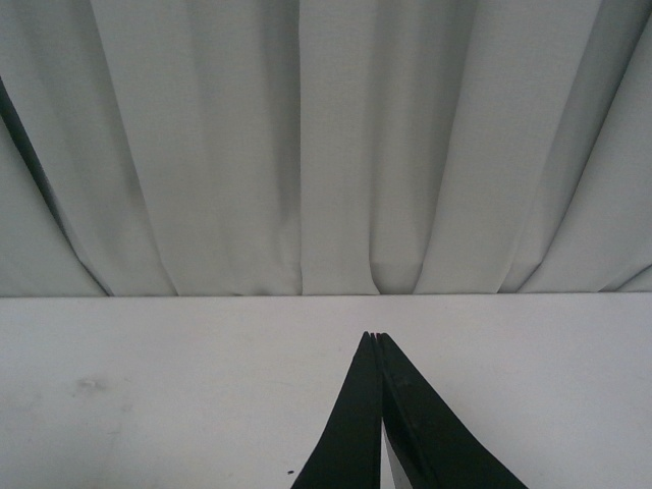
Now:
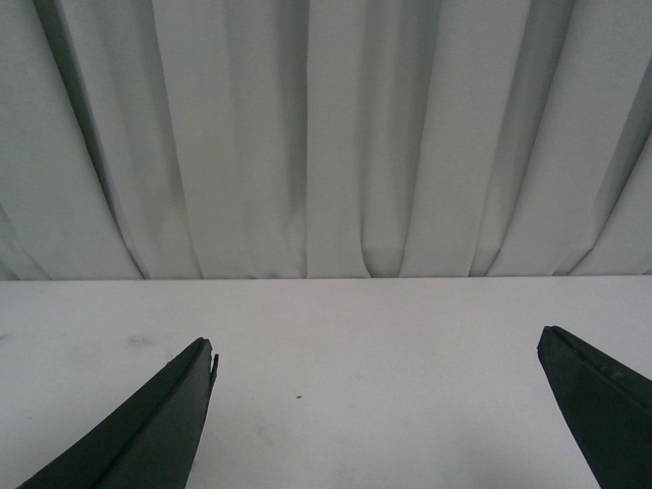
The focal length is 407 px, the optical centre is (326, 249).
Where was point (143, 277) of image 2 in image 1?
[105, 294]
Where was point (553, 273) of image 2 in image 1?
[601, 289]
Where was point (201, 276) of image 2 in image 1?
[174, 293]
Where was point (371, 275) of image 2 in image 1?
[380, 292]
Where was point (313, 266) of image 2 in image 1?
[309, 282]
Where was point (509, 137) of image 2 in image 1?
[569, 125]
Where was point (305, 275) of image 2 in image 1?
[300, 292]
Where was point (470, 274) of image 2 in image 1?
[500, 290]
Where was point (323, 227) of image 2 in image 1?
[322, 239]
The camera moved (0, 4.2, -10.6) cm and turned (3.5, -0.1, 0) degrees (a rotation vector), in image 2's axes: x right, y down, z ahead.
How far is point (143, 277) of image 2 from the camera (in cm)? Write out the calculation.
Same point in image 1: (105, 294)
Lens distortion: small
Without the rotation = (105, 294) rotated by (-3.5, 0.1, 0) degrees = (104, 319)
Disparity in y = 319 - 277 = 42 px
Pixels from centre = 319 - 249 = 70 px
Depth = (focal length × move down - pixels from centre × move ahead) / disparity = (407 × 4.2 - 70 × (-10.6)) / 42 = (1709.4 - (-742)) / 42 = 2451.4 / 42 = 58.4 cm
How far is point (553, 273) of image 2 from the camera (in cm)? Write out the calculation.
Same point in image 1: (601, 289)
Lens distortion: small
Without the rotation = (601, 289) rotated by (-3.5, 0.1, 0) degrees = (604, 314)
Disparity in x = 604 - 553 = 51 px
Pixels from centre = 604 - 326 = 278 px
Depth = (focal length × move right - pixels from centre × move ahead) / disparity = (407 × 0 - 278 × (-10.6)) / 51 = (0 - (-2946.8)) / 51 = 2946.8 / 51 = 57.8 cm
